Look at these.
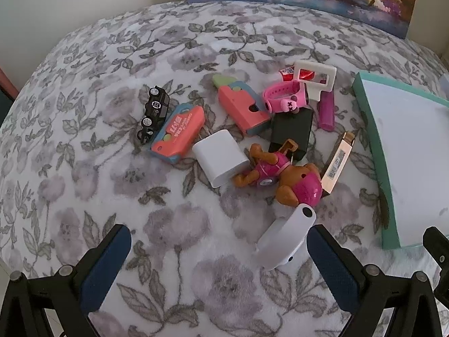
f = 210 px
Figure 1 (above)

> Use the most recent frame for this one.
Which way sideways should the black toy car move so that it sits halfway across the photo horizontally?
right
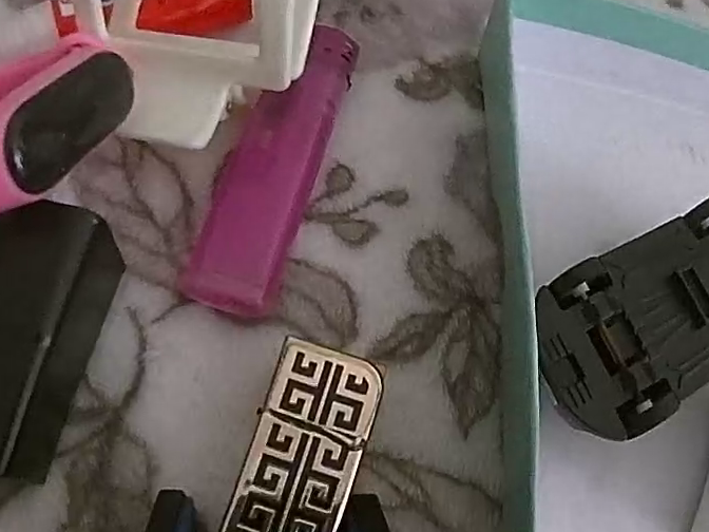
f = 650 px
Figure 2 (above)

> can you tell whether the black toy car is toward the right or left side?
right
